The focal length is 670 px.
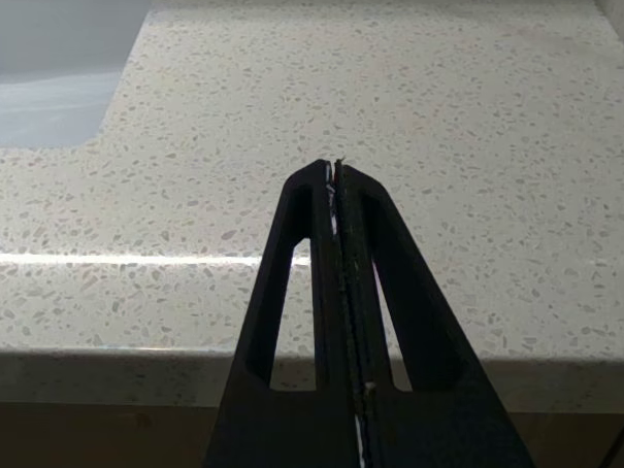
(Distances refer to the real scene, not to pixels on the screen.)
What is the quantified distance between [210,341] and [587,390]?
5.60 inches

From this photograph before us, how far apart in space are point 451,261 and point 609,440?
108 millimetres

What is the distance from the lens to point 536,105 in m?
0.347

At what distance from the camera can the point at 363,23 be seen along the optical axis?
1.366 ft

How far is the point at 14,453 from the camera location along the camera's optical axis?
0.318 m

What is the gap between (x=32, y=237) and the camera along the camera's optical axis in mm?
287

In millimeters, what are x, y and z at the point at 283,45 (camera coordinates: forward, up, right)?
(401, 115, -18)

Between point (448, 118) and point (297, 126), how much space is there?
77 millimetres

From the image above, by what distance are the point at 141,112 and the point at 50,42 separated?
31.2 centimetres

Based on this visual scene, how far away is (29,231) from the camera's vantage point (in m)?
0.289

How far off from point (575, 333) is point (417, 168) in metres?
0.105

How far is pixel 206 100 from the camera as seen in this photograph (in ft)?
1.184

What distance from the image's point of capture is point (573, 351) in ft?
0.805

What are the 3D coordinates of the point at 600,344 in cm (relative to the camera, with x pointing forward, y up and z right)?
(24.8, -4.0, 10.5)

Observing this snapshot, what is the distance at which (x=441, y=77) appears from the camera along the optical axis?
370 mm

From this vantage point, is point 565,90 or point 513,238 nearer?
point 513,238

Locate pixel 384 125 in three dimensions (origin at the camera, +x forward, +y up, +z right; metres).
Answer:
(0.340, 0.056, 0.037)

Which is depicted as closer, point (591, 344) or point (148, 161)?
point (591, 344)

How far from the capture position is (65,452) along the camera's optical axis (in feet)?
1.022

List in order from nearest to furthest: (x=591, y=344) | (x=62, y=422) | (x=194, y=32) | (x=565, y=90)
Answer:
(x=591, y=344), (x=62, y=422), (x=565, y=90), (x=194, y=32)

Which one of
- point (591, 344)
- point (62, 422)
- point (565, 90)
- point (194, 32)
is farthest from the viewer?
point (194, 32)

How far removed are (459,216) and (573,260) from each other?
1.93 inches

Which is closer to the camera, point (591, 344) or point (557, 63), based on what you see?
point (591, 344)
